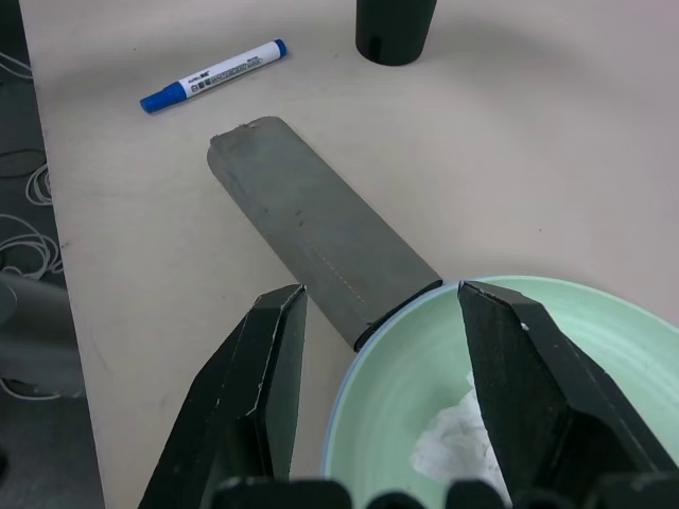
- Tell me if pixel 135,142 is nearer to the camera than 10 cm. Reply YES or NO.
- NO
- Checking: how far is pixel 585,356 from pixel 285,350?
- approx. 4.7 cm
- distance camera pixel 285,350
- approx. 7.0 cm
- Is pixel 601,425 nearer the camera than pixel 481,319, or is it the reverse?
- pixel 601,425
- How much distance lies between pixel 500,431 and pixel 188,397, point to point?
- approx. 5.4 cm
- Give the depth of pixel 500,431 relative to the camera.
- approx. 7.5 cm
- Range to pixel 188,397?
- approx. 6.0 cm
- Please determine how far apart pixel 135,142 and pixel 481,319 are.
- approx. 21.9 cm
